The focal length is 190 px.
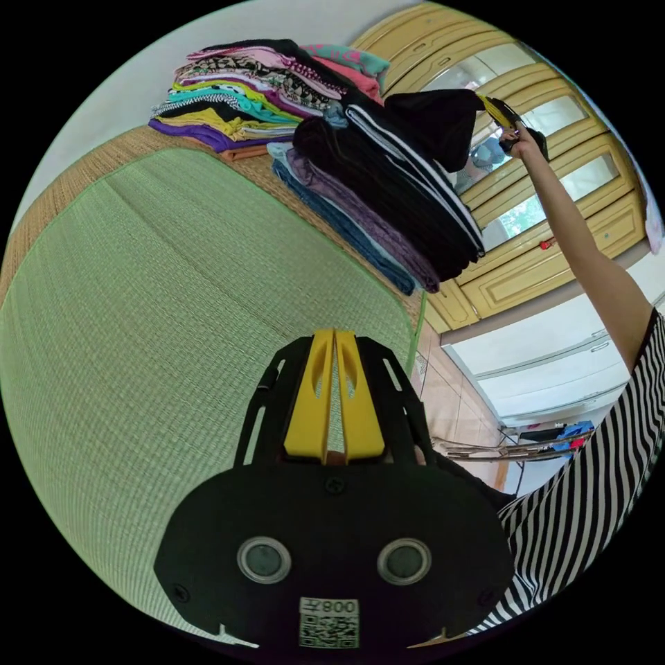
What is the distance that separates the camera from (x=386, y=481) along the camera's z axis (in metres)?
0.047

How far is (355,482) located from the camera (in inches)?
1.88

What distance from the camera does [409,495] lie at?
0.043m

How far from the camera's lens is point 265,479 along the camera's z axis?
47 mm
